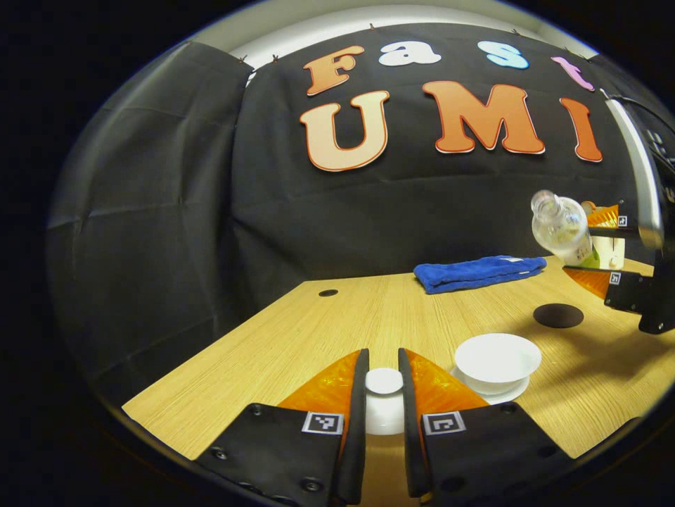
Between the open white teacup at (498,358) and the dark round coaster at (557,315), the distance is 22.7 cm.
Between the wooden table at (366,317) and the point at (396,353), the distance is 15.2 cm.
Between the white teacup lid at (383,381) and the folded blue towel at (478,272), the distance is 48.7 cm.
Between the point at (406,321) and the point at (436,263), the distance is 33.2 cm.
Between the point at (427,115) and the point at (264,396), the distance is 81.6 cm.
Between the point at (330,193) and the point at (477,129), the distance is 50.9 cm.
